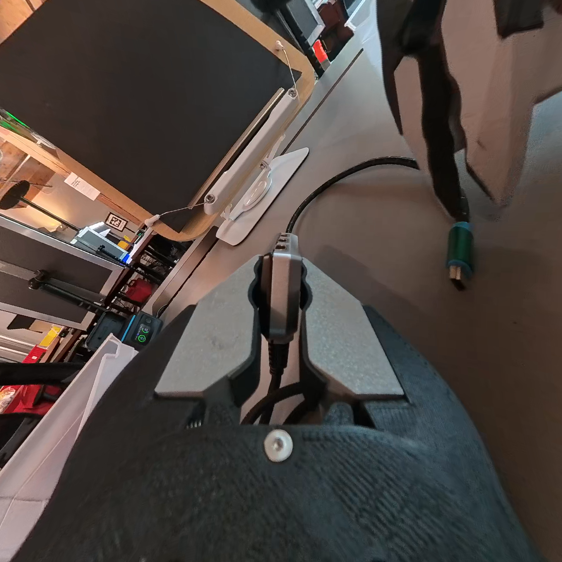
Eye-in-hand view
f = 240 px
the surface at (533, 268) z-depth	12.1 centimeters
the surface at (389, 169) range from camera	24.4 centimeters
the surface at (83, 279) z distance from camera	67.3 centimeters
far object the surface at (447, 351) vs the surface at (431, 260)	The surface at (431, 260)
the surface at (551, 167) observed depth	14.1 centimeters
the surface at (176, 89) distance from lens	33.0 centimeters
